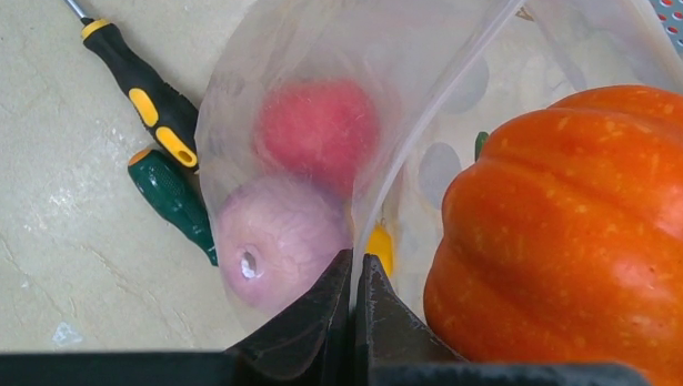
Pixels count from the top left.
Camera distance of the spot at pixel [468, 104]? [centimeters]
34.9 centimeters
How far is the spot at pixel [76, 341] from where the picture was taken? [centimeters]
33.1 centimeters
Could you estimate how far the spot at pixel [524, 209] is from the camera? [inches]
4.1 inches
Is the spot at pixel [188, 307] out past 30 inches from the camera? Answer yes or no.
no
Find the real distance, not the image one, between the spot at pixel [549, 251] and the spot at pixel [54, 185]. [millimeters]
303 millimeters
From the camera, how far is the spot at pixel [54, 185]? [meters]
0.308 meters
